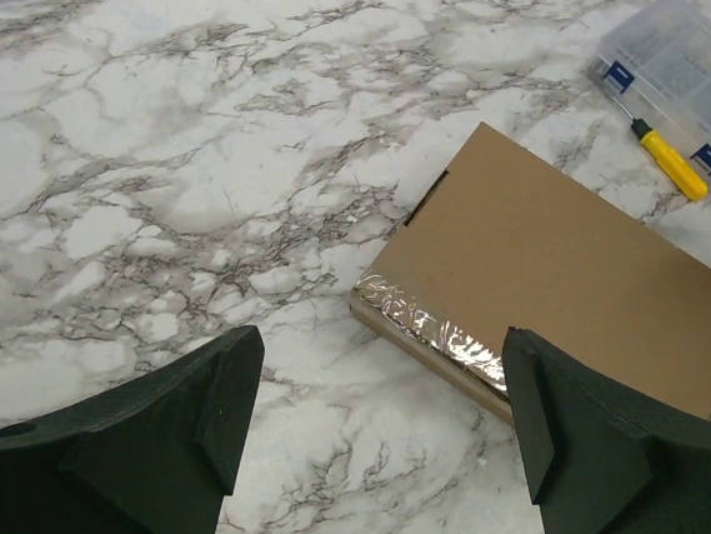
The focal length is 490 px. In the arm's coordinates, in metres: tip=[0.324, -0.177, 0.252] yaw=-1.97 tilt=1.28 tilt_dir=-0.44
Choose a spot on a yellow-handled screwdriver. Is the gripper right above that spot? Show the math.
Yellow-handled screwdriver: at (667, 156)
Where the gripper would land: (351, 426)
Error right in the picture ≈ 0.300 m
Error up in the picture ≈ 0.256 m
Picture right, in the arm's axes = (cos(yaw), sin(yaw)) = (cos(-1.97), sin(-1.97)) = (-0.389, -0.921)
Picture up, in the arm's axes = (-sin(yaw), cos(yaw)) = (0.921, -0.389)
Move = error right · picture right + error up · picture up = 0.300 · (-0.389, -0.921) + 0.256 · (0.921, -0.389) = (0.119, -0.376) m
New position = tip + move = (0.324, -0.177) + (0.119, -0.376) = (0.443, -0.553) m
Length of the move = √(0.119² + (-0.376)²) = 0.394 m
Lined up (within 0.02 m)? 0.394 ≥ 0.02, so no
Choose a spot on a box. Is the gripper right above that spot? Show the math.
Box: at (509, 244)
Where the gripper would land: (351, 426)
Error right in the picture ≈ 0.109 m
Error up in the picture ≈ 0.124 m
Picture right, in the arm's axes = (cos(yaw), sin(yaw)) = (cos(-1.97), sin(-1.97)) = (-0.389, -0.921)
Picture up, in the arm's axes = (-sin(yaw), cos(yaw)) = (0.921, -0.389)
Move = error right · picture right + error up · picture up = 0.109 · (-0.389, -0.921) + 0.124 · (0.921, -0.389) = (0.072, -0.149) m
New position = tip + move = (0.324, -0.177) + (0.072, -0.149) = (0.396, -0.326) m
Length of the move = √(0.072² + (-0.149)²) = 0.165 m
Lined up (within 0.02 m)? 0.165 ≥ 0.02, so no
